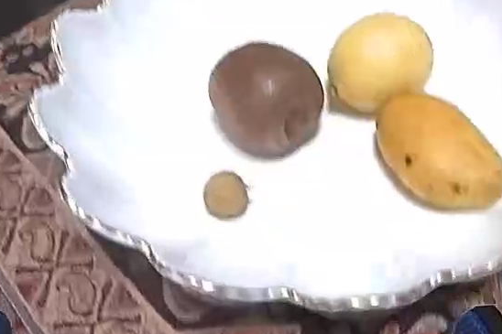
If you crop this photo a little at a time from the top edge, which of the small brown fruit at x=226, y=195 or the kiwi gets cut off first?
the kiwi
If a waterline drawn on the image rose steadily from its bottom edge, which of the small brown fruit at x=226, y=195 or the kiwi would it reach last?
the kiwi
